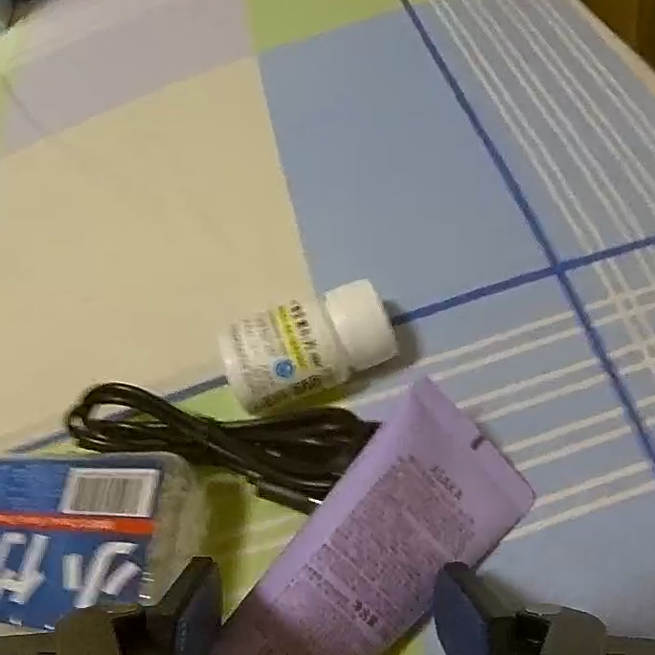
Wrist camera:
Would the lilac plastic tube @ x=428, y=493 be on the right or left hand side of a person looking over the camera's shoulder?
Right.
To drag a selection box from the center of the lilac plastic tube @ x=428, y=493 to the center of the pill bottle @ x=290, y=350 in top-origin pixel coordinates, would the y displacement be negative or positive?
Negative.
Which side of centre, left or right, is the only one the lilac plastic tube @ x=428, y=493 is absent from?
Left.
